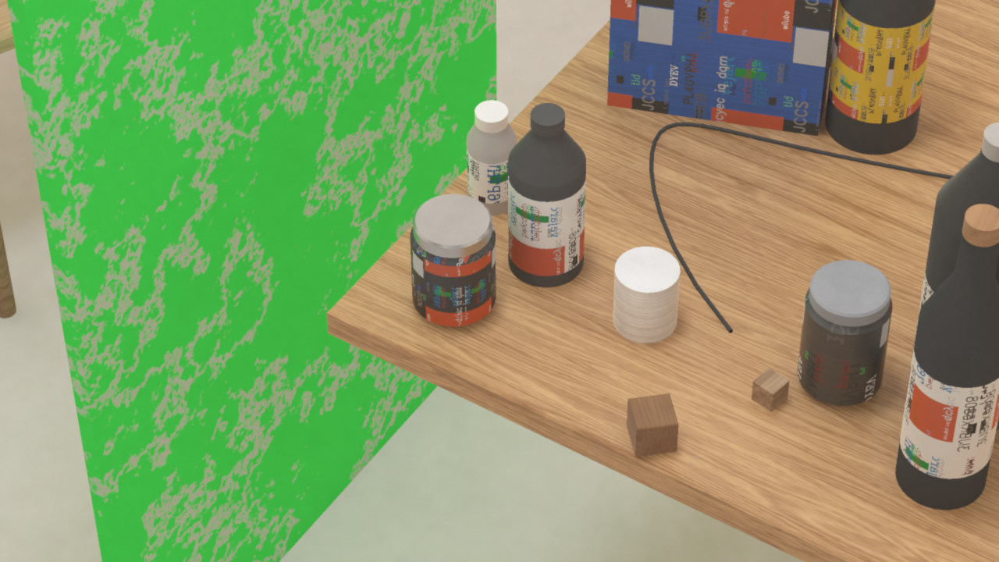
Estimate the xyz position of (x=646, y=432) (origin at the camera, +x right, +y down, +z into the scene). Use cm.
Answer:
(12.4, 12.7, 228.1)

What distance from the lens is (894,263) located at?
97.09 inches

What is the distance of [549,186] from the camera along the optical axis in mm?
2358

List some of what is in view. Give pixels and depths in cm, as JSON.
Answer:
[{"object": "jar", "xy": [844, 332], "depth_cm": 227.3}]

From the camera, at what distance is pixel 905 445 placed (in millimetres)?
2241

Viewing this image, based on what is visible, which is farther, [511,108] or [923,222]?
[511,108]

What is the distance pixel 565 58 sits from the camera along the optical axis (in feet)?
12.929

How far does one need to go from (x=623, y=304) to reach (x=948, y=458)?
32.8 centimetres

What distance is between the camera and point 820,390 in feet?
7.646

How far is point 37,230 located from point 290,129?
0.910 meters

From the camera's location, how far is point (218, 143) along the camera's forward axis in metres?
2.763

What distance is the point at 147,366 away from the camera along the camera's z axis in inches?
110.97

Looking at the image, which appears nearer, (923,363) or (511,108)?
(923,363)

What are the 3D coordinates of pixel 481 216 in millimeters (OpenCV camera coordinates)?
(-16, -56, 2365)

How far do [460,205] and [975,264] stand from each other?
49.4cm

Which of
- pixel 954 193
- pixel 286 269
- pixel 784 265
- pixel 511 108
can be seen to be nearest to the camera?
pixel 954 193

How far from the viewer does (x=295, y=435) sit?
125.38 inches

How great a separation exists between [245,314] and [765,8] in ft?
2.481
